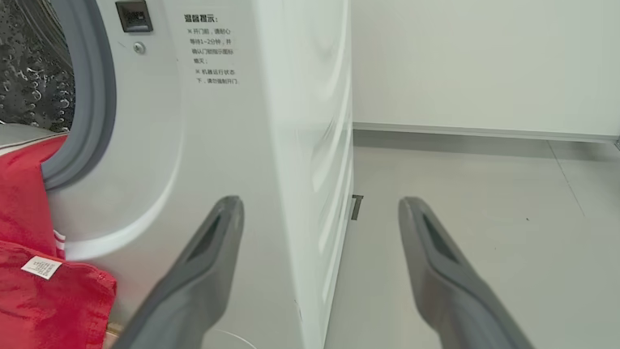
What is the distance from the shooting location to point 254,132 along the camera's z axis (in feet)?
0.871

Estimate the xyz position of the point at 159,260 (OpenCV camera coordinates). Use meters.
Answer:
(-0.136, 0.077, 0.351)

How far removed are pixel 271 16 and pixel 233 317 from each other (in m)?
0.279

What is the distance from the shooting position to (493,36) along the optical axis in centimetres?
75.6

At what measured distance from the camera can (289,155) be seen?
0.979 feet

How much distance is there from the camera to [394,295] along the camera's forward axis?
58.1 cm

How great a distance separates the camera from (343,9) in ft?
1.813

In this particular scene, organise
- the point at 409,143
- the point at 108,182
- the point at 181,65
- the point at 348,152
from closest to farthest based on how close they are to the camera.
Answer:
the point at 181,65
the point at 108,182
the point at 348,152
the point at 409,143

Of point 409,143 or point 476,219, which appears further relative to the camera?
point 409,143

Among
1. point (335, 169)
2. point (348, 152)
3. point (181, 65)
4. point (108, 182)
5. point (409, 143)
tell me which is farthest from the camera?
point (409, 143)

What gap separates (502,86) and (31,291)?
0.818 meters

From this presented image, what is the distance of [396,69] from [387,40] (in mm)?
58

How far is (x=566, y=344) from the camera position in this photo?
494 mm

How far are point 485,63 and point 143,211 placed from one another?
69.4 cm

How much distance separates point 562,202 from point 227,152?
2.298 feet

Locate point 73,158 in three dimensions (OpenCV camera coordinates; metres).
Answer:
(-0.195, -0.013, 0.325)

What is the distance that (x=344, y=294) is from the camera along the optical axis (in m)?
0.589

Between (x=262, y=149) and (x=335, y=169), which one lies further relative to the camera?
(x=335, y=169)

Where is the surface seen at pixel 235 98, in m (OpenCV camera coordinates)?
(-0.048, -0.048, 0.254)

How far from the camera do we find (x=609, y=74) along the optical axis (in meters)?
0.747

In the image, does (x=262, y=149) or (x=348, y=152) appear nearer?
(x=262, y=149)

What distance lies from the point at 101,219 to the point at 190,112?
173 millimetres

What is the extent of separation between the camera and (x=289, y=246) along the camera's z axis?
0.318 metres
